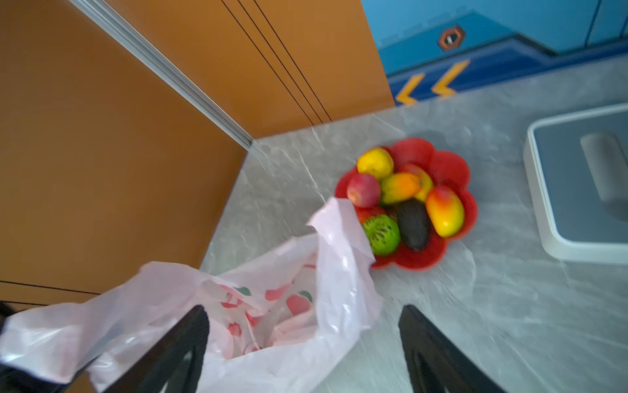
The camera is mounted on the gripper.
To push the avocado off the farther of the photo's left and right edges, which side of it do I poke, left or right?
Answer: right
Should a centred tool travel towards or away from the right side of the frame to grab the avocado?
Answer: towards
